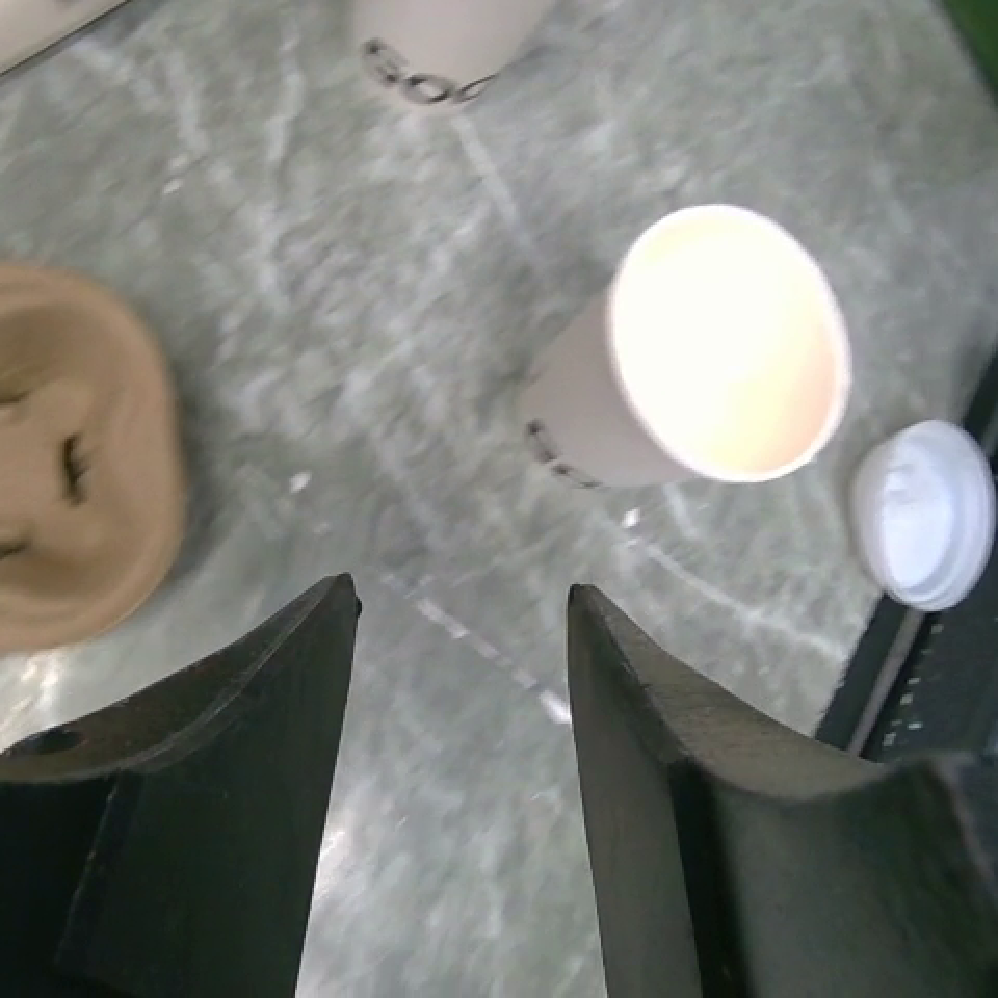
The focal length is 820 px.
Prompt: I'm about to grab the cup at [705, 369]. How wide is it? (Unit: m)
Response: 0.082 m.

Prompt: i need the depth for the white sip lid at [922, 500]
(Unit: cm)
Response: 41.6 cm.

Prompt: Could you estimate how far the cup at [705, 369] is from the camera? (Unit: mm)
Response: 324 mm.

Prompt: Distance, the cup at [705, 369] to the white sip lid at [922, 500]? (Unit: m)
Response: 0.172 m.

